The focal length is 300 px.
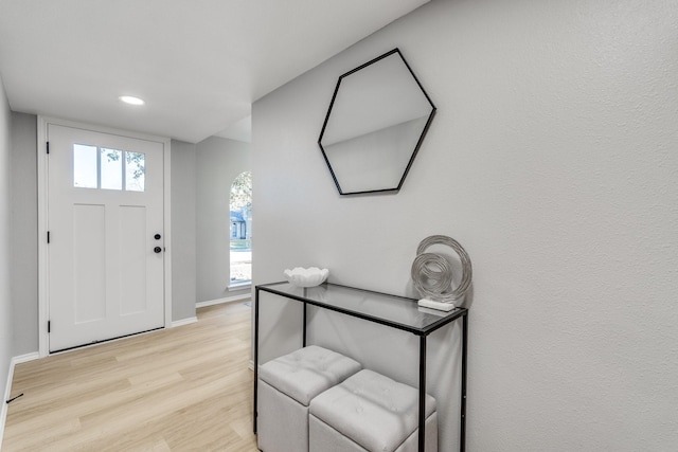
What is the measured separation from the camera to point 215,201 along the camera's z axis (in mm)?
4312

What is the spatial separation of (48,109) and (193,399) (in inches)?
104

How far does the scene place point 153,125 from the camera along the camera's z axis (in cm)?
297

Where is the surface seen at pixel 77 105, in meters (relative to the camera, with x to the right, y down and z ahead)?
(-2.11, -0.98, 2.44)

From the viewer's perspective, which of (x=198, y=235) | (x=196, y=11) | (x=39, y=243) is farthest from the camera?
(x=198, y=235)

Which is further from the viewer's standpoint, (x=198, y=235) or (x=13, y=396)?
(x=198, y=235)

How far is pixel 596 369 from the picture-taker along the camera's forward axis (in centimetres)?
97

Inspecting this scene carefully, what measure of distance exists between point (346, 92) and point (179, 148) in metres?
2.62

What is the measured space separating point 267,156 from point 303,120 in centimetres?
47

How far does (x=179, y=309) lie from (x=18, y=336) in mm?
1298

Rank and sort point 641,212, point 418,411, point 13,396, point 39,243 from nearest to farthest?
1. point 641,212
2. point 418,411
3. point 13,396
4. point 39,243

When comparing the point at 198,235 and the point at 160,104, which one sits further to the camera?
the point at 198,235

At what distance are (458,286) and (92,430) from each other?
2201 mm

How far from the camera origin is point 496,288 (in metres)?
1.18

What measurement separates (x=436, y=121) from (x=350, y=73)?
0.65 m

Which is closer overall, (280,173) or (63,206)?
(280,173)

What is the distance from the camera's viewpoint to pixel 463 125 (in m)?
1.27

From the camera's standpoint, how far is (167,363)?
257 centimetres

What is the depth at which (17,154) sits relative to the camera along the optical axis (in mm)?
2605

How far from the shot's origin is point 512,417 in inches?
44.9

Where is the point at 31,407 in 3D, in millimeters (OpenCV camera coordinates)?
(-2012, 1184, 1970)

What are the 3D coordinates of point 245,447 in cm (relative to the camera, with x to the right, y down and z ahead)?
(-50, 119, 162)

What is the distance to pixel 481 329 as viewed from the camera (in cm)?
122
